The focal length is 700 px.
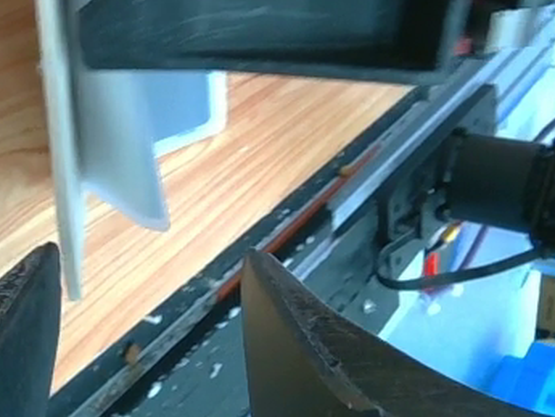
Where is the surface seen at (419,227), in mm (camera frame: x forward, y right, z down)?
(480, 90, 12)

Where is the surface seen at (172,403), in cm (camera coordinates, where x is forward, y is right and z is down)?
(30.7, -4.7, 8.6)

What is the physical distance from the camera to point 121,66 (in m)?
0.149

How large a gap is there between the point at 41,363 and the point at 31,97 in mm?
118

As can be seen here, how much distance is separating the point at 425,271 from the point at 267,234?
0.743 feet

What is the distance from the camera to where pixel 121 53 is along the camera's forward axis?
147 mm

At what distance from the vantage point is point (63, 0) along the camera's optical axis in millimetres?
152

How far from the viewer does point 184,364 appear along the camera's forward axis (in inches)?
12.12

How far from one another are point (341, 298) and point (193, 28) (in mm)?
299

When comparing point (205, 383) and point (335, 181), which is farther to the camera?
point (335, 181)

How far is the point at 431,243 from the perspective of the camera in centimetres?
53.4

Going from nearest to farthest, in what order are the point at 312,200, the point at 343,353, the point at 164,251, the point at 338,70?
the point at 343,353, the point at 338,70, the point at 164,251, the point at 312,200

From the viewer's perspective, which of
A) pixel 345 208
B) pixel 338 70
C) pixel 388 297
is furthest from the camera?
pixel 388 297

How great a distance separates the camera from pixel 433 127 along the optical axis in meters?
0.506

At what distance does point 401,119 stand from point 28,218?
30.2 centimetres

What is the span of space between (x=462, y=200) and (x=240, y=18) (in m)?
0.377

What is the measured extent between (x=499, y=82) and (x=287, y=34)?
0.498m

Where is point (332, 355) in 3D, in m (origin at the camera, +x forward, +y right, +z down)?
(0.093, 0.007, 0.019)

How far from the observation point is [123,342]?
27.3cm

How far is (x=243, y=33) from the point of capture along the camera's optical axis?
15.4 cm

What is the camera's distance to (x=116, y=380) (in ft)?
0.911

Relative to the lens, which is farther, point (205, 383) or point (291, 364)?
point (205, 383)

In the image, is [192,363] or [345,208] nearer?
[192,363]
